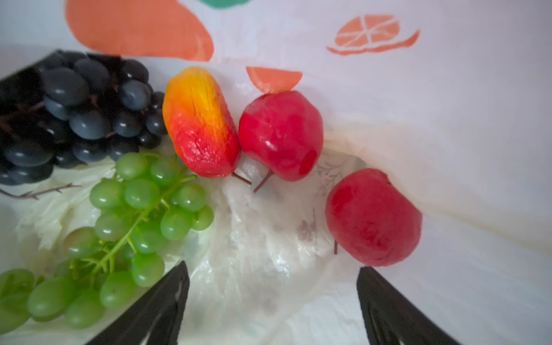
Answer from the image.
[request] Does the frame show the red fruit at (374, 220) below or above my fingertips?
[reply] above
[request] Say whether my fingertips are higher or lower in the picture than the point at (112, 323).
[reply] higher
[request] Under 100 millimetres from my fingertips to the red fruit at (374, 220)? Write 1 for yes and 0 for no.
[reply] 1
